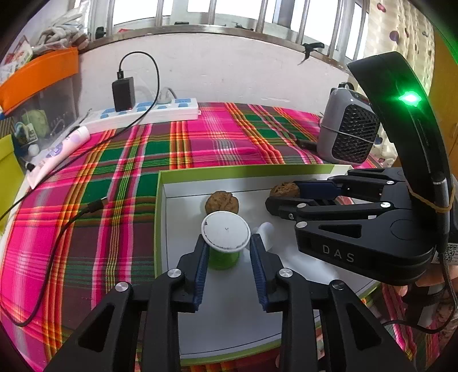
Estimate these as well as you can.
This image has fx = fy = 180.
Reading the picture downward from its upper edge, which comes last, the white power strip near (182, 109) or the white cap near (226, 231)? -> the white cap
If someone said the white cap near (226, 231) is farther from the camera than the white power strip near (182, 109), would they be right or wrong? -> wrong
